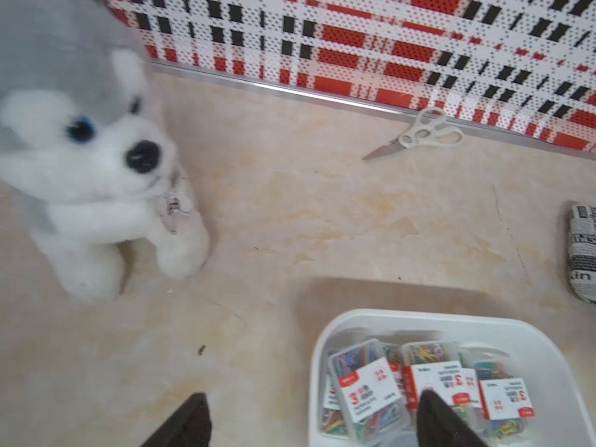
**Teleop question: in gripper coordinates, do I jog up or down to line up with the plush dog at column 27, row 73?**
up

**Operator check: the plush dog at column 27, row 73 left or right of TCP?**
left

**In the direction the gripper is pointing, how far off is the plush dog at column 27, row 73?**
88 millimeters

